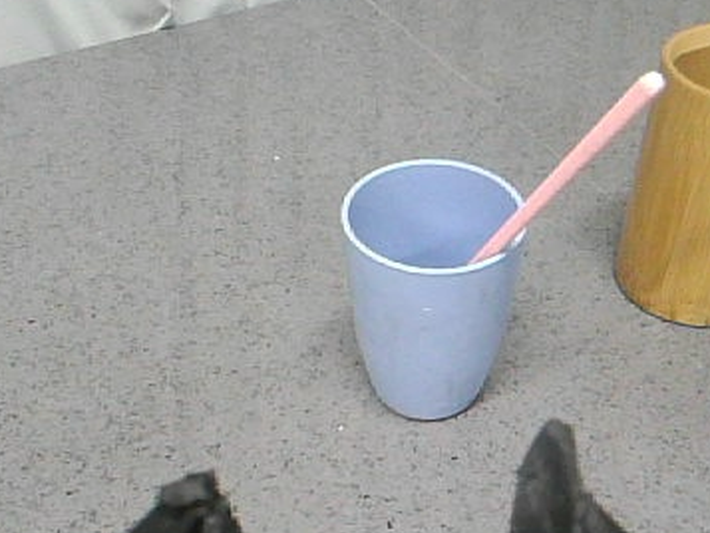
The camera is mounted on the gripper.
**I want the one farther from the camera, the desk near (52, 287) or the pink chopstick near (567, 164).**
The desk

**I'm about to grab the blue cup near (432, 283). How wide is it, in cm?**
7.0 cm

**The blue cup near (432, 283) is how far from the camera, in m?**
0.384 m

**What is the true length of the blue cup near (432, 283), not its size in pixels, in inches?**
4.7 in

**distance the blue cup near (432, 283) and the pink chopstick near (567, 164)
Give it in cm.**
7.4 cm

